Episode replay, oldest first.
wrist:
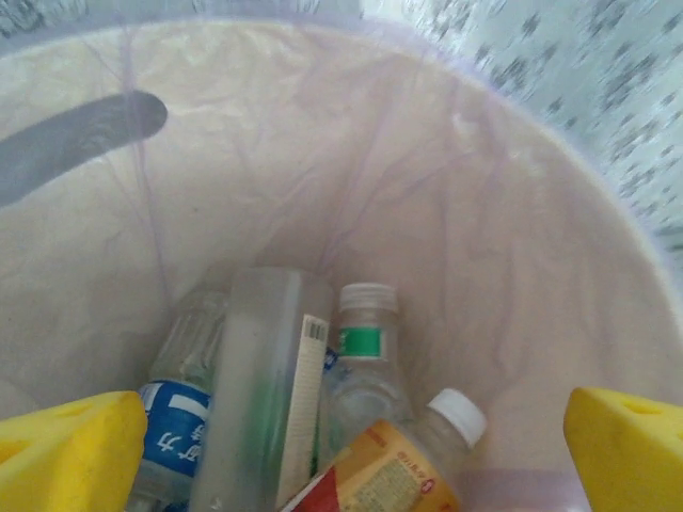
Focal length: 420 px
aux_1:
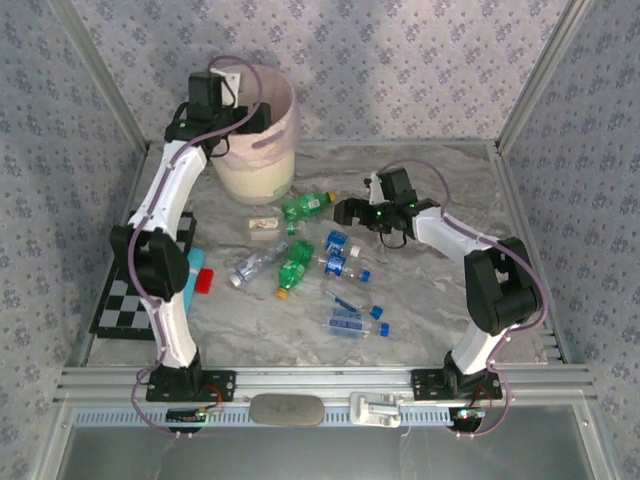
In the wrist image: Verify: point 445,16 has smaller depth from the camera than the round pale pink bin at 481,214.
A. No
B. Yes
A
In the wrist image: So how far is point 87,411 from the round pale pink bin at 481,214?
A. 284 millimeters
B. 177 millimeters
B
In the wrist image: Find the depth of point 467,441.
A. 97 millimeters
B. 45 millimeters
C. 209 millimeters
C
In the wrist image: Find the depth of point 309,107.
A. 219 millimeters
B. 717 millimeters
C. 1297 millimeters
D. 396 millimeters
A
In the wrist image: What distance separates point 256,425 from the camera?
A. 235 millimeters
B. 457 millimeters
A
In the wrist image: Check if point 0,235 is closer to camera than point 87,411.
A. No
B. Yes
A
